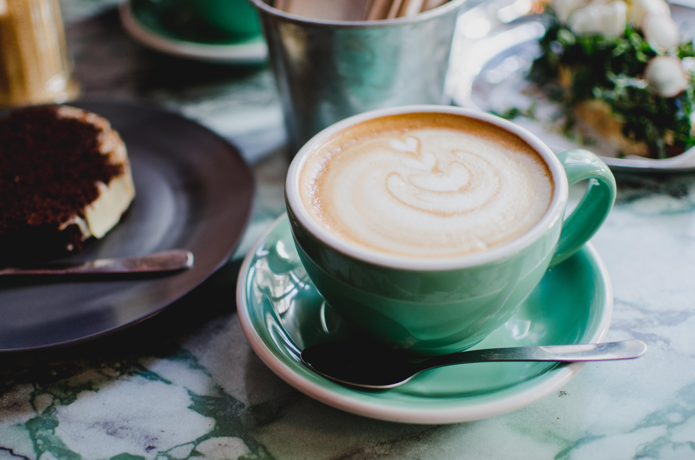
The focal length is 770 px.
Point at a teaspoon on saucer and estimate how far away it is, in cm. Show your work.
Location: (404, 365)
Endpoints: (307, 365), (646, 348)
Size in the image = sqrt((646 - 307)^2 + (365 - 348)^2) = 339 px
Physical size: about 12.5 cm
Distance from the camera = focal length * physical size / size in the image = 770 * 12.5 / 339 = 28.4 cm
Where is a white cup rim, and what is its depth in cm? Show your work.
Location: (429, 261)
Endpoints: (285, 192), (566, 199)
Size in the image = sqrt((566 - 285)^2 + (199 - 192)^2) = 281 px
Physical size: about 10.1 cm
Distance from the camera = focal length * physical size / size in the image = 770 * 10.1 / 281 = 27.7 cm
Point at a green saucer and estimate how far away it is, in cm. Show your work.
Location: (431, 391)
Endpoints: (242, 327), (598, 341)
Size in the image = sqrt((598 - 242)^2 + (341 - 327)^2) = 356 px
Physical size: about 13.8 cm
Distance from the camera = focal length * physical size / size in the image = 770 * 13.8 / 356 = 29.8 cm
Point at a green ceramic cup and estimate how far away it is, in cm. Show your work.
Location: (452, 281)
Endpoints: (318, 289), (607, 214)
Size in the image = sqrt((607 - 318)^2 + (289 - 214)^2) = 299 px
Physical size: about 10.8 cm
Distance from the camera = focal length * physical size / size in the image = 770 * 10.8 / 299 = 27.8 cm
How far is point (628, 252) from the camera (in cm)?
37.7
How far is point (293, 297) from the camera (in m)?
0.329
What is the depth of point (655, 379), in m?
0.309
